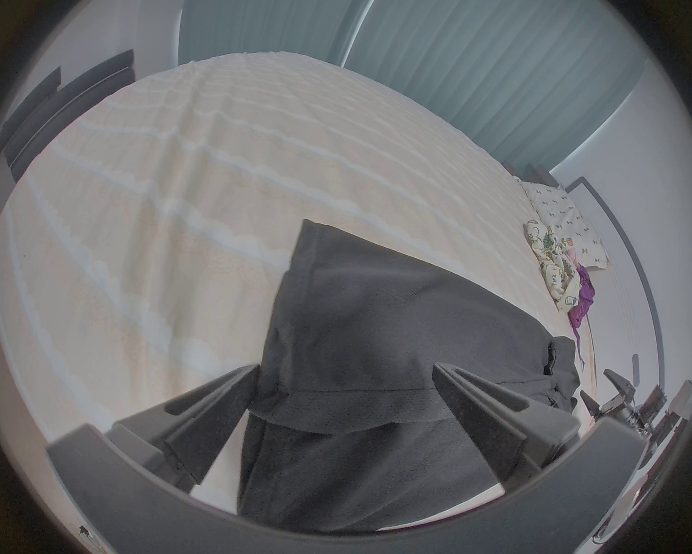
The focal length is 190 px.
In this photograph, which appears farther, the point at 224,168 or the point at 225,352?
the point at 224,168

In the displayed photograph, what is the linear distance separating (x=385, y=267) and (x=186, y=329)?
0.458 feet

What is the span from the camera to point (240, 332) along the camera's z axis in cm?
9.6

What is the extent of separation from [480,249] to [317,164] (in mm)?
248

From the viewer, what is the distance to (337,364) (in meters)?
0.10

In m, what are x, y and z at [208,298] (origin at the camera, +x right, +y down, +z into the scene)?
(-0.081, 0.013, 0.096)

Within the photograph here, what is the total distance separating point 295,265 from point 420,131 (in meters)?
0.52

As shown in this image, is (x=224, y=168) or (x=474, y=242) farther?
(x=474, y=242)

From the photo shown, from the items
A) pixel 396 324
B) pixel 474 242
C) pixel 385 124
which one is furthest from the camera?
pixel 385 124

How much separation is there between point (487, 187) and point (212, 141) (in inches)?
23.94

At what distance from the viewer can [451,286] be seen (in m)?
0.16

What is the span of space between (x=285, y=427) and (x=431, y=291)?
0.468 feet

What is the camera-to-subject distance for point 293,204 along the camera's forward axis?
14.8cm

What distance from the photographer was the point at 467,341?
14.5 centimetres

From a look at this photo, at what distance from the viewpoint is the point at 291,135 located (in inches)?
7.58

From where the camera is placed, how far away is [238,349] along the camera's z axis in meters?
0.09

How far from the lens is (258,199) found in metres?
0.14

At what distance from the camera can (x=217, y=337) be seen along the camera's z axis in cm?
9.0

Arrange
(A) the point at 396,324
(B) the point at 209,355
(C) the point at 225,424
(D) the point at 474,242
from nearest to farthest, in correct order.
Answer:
(C) the point at 225,424
(B) the point at 209,355
(A) the point at 396,324
(D) the point at 474,242

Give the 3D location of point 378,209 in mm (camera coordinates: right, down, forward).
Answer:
(35, -69, 184)

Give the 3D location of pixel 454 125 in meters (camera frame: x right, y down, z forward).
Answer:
(0.787, -1.090, 0.992)

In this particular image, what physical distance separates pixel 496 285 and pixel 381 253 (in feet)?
0.63
